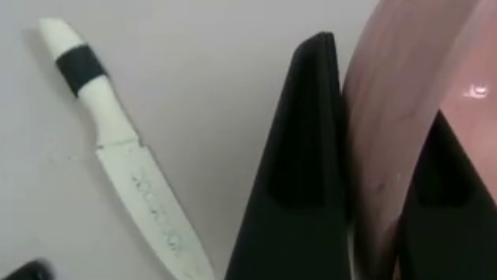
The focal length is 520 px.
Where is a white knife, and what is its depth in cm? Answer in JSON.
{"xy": [123, 155], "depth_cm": 31.2}
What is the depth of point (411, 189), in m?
0.080
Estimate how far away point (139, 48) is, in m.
0.360
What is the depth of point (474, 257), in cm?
7.0
